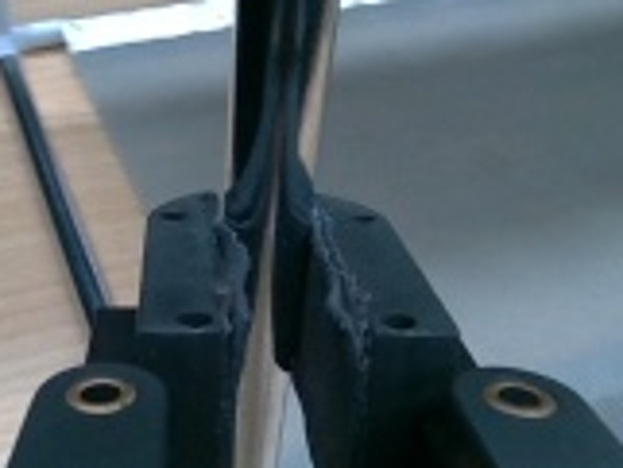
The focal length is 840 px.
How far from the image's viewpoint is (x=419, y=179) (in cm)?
29.0

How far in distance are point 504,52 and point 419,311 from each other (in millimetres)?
304

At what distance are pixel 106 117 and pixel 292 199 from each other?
0.230 meters

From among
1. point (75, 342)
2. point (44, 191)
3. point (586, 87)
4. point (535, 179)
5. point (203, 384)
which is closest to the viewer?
point (203, 384)

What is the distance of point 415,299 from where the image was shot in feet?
0.276

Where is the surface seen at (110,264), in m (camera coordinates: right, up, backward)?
(-0.060, -0.009, -0.243)

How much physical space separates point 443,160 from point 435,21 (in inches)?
4.41

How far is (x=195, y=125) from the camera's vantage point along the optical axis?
0.997 ft

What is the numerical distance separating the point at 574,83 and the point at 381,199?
118 mm

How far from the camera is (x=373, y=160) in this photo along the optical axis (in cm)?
29.5

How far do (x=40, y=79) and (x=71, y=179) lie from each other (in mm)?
71

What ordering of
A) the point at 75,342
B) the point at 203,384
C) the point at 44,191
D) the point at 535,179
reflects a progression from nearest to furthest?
the point at 203,384 < the point at 75,342 < the point at 44,191 < the point at 535,179

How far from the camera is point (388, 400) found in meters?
0.079

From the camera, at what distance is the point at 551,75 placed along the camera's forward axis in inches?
13.89

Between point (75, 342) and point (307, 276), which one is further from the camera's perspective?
point (75, 342)

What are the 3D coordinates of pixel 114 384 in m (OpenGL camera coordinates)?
(-0.017, -0.013, -0.072)

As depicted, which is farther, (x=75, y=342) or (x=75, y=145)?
(x=75, y=145)

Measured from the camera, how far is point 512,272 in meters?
0.257

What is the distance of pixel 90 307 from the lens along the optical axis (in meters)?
0.226

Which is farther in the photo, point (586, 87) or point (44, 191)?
point (586, 87)

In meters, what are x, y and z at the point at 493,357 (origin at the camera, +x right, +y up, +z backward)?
(0.046, -0.032, -0.230)

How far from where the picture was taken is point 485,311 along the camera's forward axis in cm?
24.4

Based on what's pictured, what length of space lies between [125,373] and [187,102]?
253 mm
